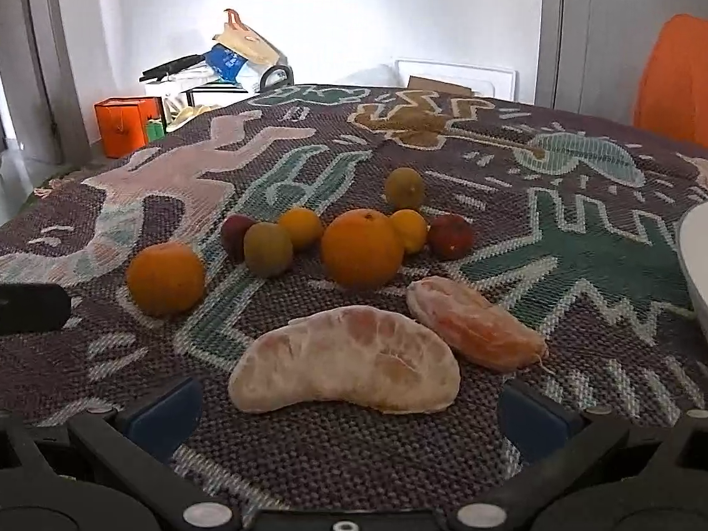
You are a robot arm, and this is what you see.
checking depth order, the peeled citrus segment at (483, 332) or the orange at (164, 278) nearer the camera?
The peeled citrus segment
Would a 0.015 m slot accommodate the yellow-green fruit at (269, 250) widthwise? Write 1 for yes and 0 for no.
0
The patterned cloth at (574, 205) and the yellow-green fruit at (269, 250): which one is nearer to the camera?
The yellow-green fruit
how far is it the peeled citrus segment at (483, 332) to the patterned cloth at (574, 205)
0.161 m
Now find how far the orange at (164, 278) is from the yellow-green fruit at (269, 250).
0.055 m
